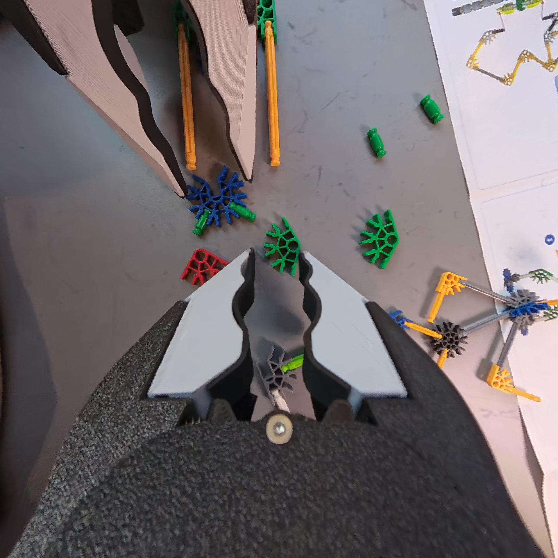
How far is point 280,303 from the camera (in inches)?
6.17

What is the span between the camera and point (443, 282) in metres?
0.152

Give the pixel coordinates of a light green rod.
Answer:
(296,363)

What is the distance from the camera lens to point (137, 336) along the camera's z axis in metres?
0.156

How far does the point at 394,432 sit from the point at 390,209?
138 mm

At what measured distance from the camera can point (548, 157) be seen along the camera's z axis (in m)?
0.154

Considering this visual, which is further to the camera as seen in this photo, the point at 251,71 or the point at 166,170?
the point at 166,170

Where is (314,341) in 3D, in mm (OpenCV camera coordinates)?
(12, 21, 78)

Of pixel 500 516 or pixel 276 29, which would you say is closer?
pixel 500 516

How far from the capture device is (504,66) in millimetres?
152

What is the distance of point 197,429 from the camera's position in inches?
2.03

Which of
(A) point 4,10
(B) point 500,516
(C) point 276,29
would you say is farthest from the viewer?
(C) point 276,29

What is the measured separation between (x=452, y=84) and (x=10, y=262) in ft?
1.018

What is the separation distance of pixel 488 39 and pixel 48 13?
0.235 metres

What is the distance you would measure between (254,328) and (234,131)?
0.375 feet

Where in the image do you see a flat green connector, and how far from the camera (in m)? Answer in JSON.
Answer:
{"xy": [284, 246], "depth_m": 0.149}

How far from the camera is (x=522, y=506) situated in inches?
6.35

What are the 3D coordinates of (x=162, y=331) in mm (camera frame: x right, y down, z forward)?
(-40, 18, 81)

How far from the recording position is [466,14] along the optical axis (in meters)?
0.151
